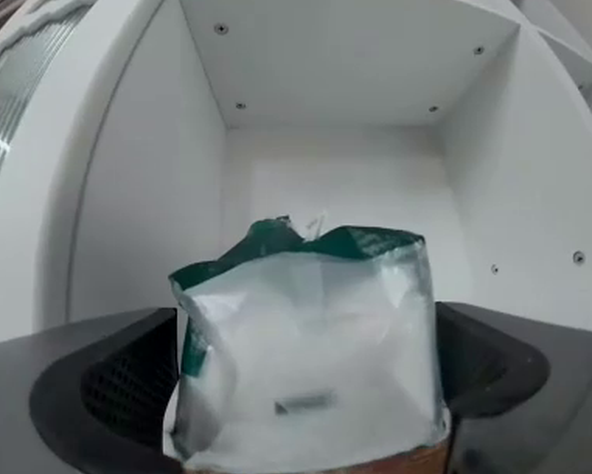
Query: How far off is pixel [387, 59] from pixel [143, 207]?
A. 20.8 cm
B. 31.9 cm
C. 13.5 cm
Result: B
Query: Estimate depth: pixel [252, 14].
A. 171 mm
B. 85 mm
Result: A
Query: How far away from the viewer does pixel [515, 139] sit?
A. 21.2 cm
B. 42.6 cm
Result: A
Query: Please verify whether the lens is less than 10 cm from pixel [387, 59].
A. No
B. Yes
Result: A
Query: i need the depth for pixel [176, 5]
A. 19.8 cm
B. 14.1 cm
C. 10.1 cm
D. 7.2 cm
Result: B
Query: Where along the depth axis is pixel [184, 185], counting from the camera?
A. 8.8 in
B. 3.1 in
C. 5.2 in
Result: A
